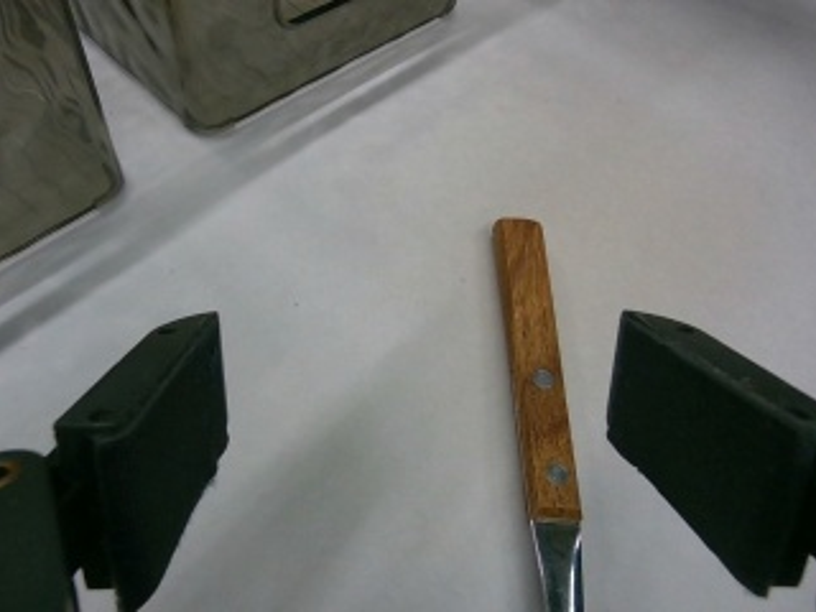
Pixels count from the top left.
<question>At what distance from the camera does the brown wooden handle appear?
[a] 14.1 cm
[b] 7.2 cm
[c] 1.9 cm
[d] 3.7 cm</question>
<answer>[a] 14.1 cm</answer>
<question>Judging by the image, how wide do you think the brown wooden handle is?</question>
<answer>1.4 cm.</answer>
